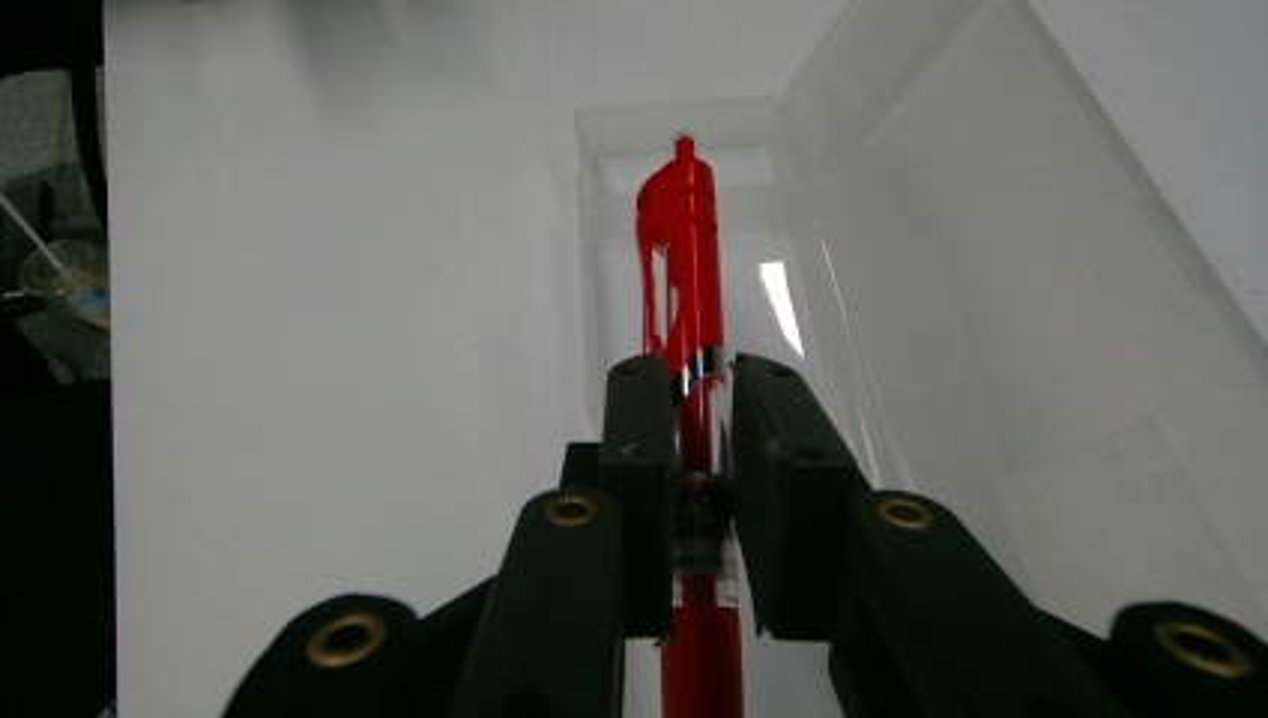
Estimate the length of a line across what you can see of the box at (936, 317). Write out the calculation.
Actual span ≈ 20.1 cm
Opposite edges: (587, 317), (1242, 317)
Span in pixels = 1242 - 587 = 655 px
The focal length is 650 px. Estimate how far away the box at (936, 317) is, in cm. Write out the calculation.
Depth = focal length · actual span / span in pixels = 650 · 20.1 / 655 = 19.9 cm
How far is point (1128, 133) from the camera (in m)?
0.24
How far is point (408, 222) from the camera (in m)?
0.23
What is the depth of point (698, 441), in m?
0.09
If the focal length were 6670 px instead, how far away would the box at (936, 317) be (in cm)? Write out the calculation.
Depth = focal length · actual span / span in pixels = 6670 · 20.1 / 655 = 204.7 cm
